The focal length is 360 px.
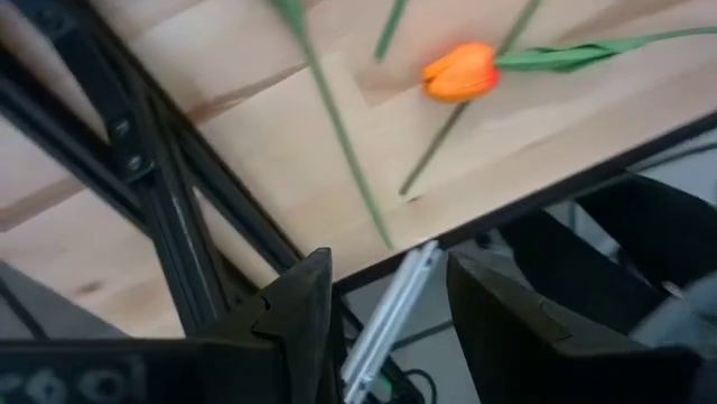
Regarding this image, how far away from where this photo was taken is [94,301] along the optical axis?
0.305 metres

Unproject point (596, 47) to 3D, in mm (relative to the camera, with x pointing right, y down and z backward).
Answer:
(152, -101, -231)

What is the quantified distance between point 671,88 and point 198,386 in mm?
360

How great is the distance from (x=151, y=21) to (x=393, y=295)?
250 millimetres

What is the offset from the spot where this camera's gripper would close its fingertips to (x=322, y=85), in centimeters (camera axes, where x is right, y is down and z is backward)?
(-3.4, -9.4, -11.9)

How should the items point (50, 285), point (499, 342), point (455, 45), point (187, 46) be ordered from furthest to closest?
point (50, 285), point (455, 45), point (187, 46), point (499, 342)

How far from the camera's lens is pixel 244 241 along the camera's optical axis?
28.1cm

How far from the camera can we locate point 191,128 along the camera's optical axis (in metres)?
0.224

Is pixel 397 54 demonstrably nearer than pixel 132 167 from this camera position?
No

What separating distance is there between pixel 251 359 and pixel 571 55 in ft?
0.846

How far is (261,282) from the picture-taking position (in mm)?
313

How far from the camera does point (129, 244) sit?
0.904ft

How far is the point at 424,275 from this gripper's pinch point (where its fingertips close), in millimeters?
219

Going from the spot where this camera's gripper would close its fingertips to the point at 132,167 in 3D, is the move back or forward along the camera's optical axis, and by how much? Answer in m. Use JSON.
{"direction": "forward", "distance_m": 0.066}

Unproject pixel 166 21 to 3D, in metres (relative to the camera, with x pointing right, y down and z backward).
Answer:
(-0.105, -0.099, -0.194)

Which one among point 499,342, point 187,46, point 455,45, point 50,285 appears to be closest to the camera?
point 499,342

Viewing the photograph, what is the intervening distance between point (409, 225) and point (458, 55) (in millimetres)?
147

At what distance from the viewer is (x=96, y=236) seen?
26.7 centimetres

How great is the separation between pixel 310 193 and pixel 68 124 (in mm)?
151

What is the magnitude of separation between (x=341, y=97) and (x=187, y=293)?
0.479 feet

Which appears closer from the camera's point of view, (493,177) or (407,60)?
(407,60)

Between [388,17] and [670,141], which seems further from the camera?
[670,141]

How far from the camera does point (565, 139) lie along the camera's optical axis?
28.4cm

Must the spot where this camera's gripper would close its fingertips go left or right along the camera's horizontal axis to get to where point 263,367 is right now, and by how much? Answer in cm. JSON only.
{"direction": "left", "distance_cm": 2.4}

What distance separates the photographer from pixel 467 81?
0.211 m

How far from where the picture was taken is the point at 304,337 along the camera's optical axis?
0.242 feet

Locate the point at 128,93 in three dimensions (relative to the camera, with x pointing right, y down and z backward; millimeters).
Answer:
(-118, -56, -182)
